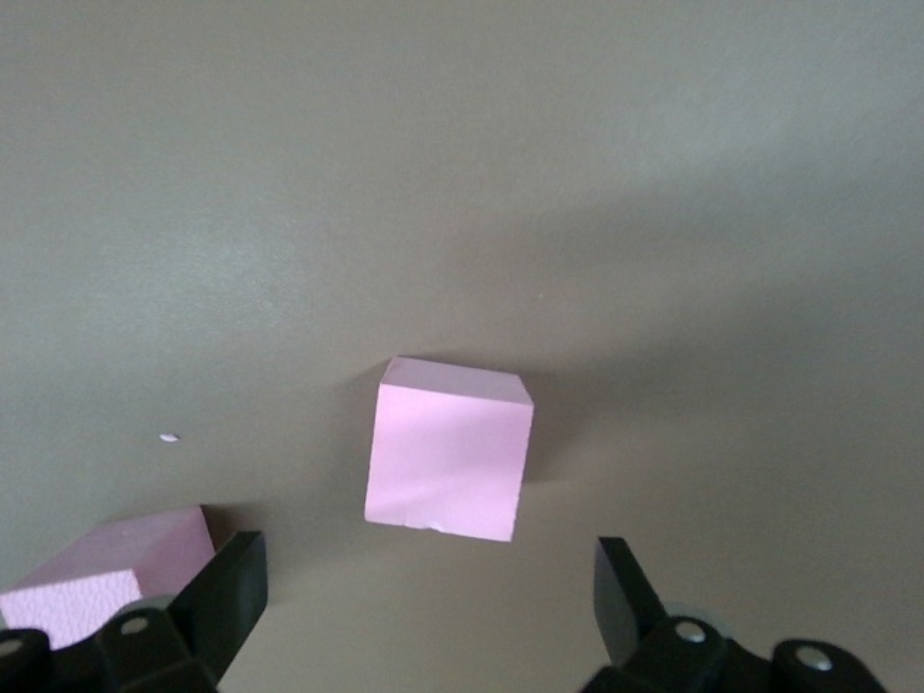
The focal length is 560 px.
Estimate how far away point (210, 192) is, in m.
0.263
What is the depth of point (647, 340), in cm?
27.8
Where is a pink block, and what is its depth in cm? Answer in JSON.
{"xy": [451, 439], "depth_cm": 22.4}
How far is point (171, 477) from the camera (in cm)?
28.9
